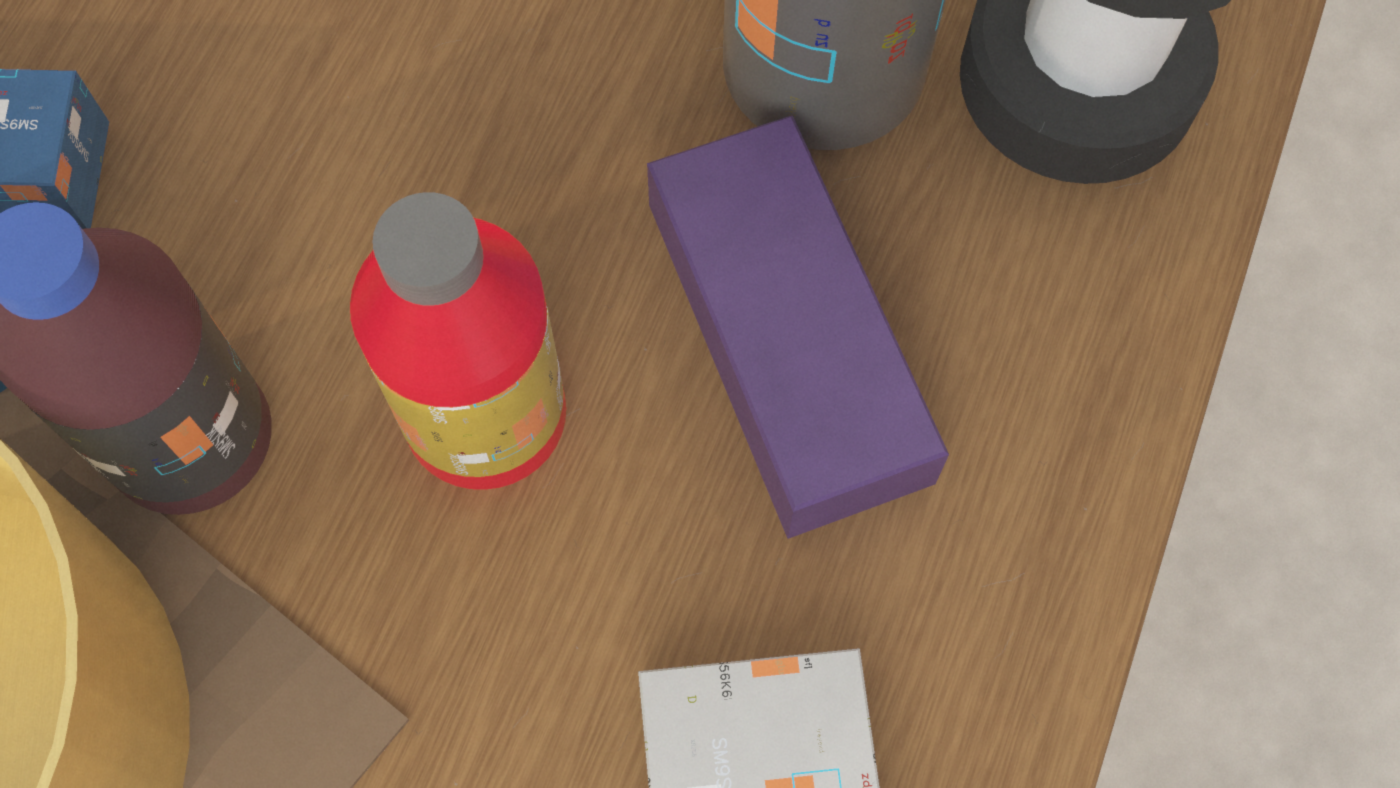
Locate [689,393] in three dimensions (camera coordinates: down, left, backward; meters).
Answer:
(0.000, 0.004, -0.591)

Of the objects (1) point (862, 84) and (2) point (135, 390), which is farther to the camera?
(1) point (862, 84)

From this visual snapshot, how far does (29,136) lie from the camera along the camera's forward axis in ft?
1.91

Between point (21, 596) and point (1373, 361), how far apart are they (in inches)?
43.54

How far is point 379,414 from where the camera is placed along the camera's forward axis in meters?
0.59

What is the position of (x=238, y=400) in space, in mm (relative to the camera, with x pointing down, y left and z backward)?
(2, 156, -539)

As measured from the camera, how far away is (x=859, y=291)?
567 mm

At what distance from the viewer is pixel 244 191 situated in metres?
0.62

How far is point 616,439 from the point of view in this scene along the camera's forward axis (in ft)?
1.92

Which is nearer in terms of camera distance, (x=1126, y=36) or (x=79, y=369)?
(x=79, y=369)

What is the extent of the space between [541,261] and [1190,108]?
9.86 inches

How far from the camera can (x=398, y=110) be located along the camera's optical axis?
633 millimetres

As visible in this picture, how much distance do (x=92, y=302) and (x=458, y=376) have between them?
106 mm

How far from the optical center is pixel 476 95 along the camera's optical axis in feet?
2.09

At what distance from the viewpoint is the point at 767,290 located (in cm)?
56.7

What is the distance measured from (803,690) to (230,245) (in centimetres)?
27.8

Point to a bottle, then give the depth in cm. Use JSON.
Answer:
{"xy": [126, 362], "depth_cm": 46.9}

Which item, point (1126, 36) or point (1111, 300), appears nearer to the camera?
point (1126, 36)
